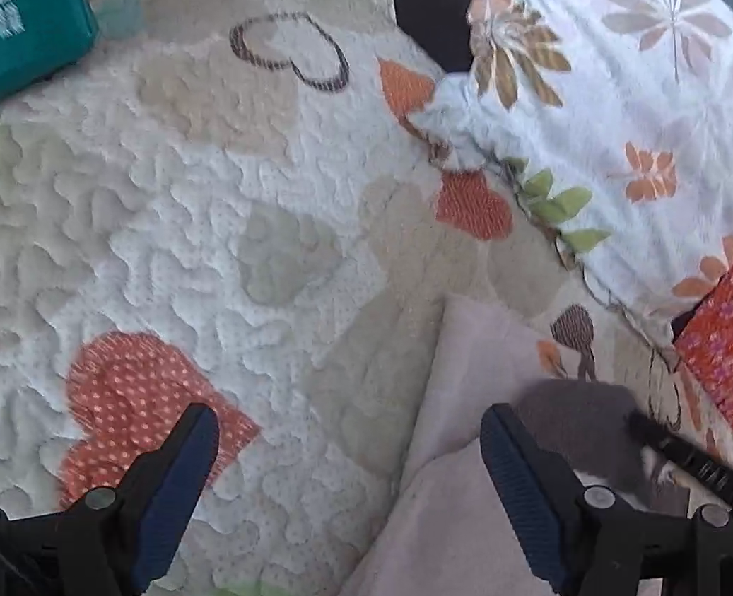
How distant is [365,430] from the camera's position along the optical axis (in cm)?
22.1

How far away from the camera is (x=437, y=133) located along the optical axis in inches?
13.94

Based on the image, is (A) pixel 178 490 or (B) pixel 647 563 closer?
(B) pixel 647 563

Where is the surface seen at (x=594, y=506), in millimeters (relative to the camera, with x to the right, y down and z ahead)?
(44, 40, 68)

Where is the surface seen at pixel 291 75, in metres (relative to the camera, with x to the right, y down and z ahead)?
(-0.056, -0.169, 0.296)

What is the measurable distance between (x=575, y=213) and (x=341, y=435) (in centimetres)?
31.7

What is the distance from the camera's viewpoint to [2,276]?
0.137 m

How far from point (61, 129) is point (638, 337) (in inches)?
22.08

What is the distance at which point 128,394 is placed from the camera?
15.9 centimetres

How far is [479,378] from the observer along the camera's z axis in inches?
11.03

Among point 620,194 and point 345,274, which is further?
point 620,194

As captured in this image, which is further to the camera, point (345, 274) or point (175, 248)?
point (345, 274)

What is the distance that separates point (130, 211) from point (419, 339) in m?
0.183

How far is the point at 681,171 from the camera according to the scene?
0.345 m

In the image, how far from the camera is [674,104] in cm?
32.2

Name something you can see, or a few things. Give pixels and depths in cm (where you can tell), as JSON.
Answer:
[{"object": "small pink garment", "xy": [468, 534]}, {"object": "quilt", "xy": [158, 215], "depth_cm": 19.6}]

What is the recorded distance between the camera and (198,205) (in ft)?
0.696

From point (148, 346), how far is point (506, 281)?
27.3 centimetres
